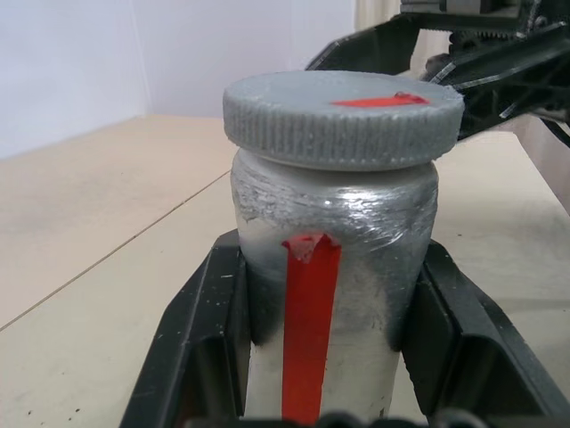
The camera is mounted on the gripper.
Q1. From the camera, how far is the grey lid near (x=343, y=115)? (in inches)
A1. 2.1 in

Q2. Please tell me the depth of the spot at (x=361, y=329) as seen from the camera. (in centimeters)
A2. 6.9 cm

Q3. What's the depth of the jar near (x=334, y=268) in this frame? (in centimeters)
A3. 6.2 cm

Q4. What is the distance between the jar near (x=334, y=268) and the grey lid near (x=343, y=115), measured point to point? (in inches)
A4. 1.0 in

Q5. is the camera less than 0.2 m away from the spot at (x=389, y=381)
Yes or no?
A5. Yes

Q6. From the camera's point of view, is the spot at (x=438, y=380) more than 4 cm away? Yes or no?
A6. Yes

